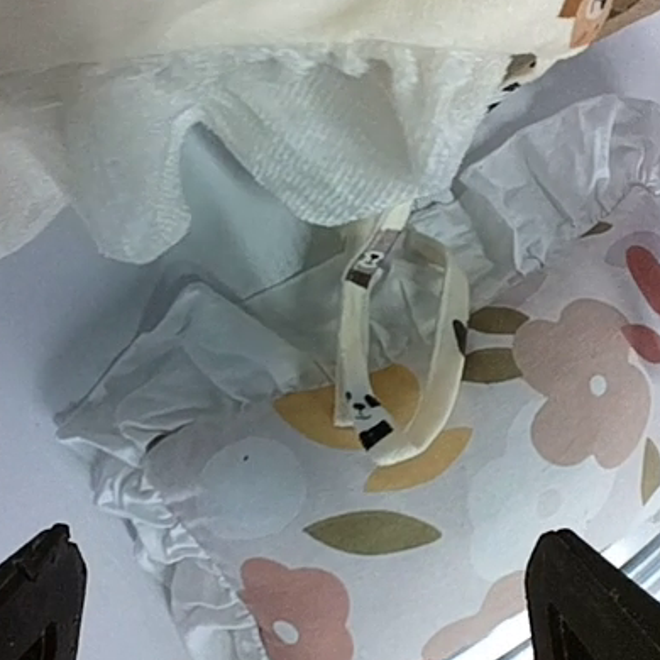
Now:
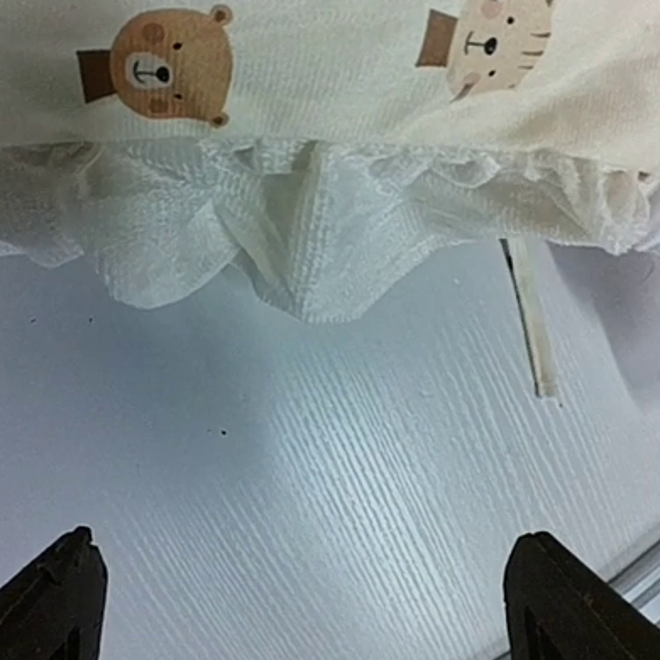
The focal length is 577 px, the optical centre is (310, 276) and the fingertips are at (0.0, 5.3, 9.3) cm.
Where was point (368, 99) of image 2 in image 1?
[104, 2]
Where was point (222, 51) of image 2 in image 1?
out of view
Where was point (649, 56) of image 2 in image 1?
out of view
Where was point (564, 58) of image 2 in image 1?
out of view
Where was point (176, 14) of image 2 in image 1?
out of view
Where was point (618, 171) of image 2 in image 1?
[474, 60]
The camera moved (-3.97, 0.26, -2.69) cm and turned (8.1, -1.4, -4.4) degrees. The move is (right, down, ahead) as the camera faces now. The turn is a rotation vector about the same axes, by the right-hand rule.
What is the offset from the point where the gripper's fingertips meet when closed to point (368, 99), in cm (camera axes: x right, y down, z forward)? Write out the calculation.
In image 1: (104, 2)
Lens distortion: too large to triangulate
Depth ≈ 11.2 cm
Right of the camera ≈ 1.2 cm
Down from the camera ≈ -3.6 cm
From the fingertips = (right, down, depth) − fingertips = (1.2, -3.6, 11.2) − (0.0, 5.3, 9.3) = (1.2, -8.9, 1.9) cm
Is that point where the fingertips would close? no
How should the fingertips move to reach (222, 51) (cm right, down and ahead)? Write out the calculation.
In image 1: out of view, so can't triangulate
Depth ≈ 9.8 cm
Right of the camera ≈ -1.6 cm
Down from the camera ≈ -4.1 cm
From the fingertips = (right, down, depth) − fingertips = (-1.6, -4.1, 9.8) − (0.0, 5.3, 9.3) = (-1.6, -9.4, 0.5) cm
Is that point where the fingertips would close? no
